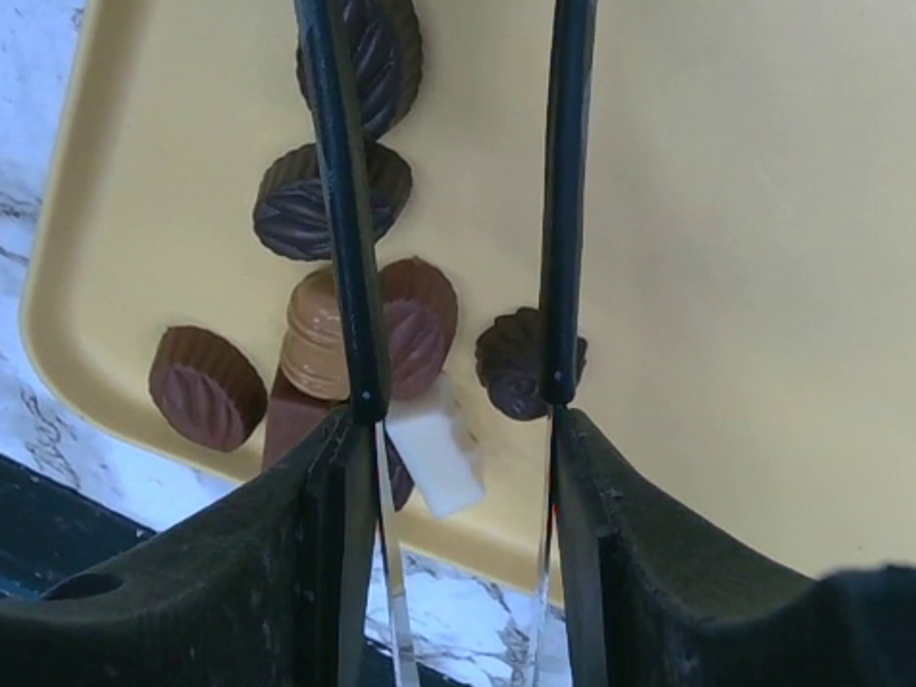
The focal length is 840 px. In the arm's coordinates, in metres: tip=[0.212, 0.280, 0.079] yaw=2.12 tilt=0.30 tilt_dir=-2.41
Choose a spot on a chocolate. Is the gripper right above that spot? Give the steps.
Chocolate: pixel (289, 212)
Going straight down, the gripper lands at: (487, 251)
Offset right in the picture ≈ -0.042 m
Offset up in the picture ≈ 0.018 m
Picture right, in the arm's axes = (cos(yaw), sin(yaw)) = (cos(2.12), sin(2.12)) = (-0.522, 0.853)
Picture up, in the arm's axes = (-sin(yaw), cos(yaw)) = (-0.853, -0.522)
Move = offset right * picture right + offset up * picture up = -0.042 * (-0.522, 0.853) + 0.018 * (-0.853, -0.522) = (0.007, -0.045) m
Goal = tip + move = (0.212, 0.280) + (0.007, -0.045) = (0.219, 0.235) m
Length of the move = sqrt(0.007^2 + (-0.045)^2) = 0.046 m
Lined up (within 0.02 m)? 0.046 >= 0.02, so no
